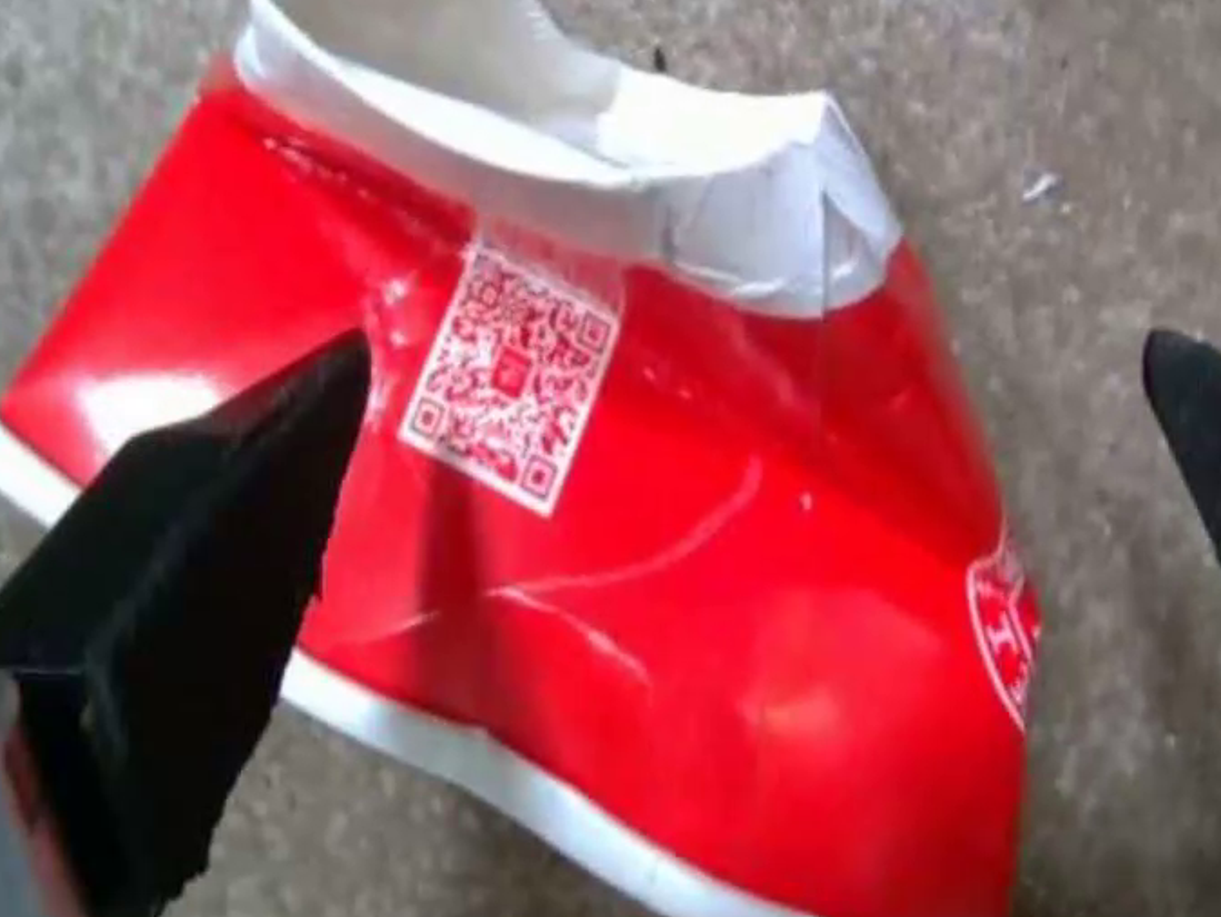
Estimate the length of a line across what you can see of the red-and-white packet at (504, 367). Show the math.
True size: about 14.9 cm
Opposite edges: (154, 168), (1031, 667)
Size in pixels = sqrt((1031 - 154)^2 + (667 - 168)^2) = 1009 px
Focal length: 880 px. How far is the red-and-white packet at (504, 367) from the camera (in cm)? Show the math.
Depth = focal length * true size / size in pixels = 880 * 14.9 / 1009 = 13.0 cm
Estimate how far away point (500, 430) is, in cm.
13.3
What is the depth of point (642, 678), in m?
0.125
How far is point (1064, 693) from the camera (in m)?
0.144
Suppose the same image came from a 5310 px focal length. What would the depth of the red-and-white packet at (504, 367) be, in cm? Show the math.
Depth = focal length * true size / size in pixels = 5310 * 14.9 / 1009 = 78.4 cm
